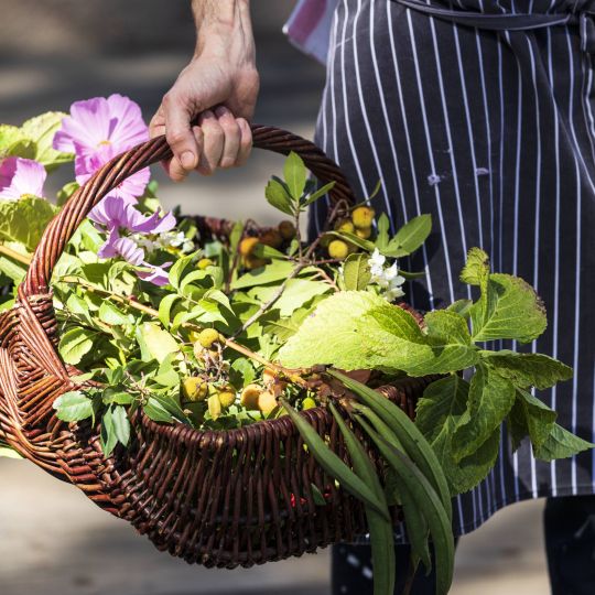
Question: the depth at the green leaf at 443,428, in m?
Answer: approximately 1.598m

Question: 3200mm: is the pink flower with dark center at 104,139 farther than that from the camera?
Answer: no

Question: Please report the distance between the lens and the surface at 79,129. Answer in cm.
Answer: approximately 183.7cm

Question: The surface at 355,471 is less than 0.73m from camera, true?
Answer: no

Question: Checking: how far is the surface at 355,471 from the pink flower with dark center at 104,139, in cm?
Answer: approximately 50.6cm

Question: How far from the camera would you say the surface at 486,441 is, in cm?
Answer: approximately 159.6cm

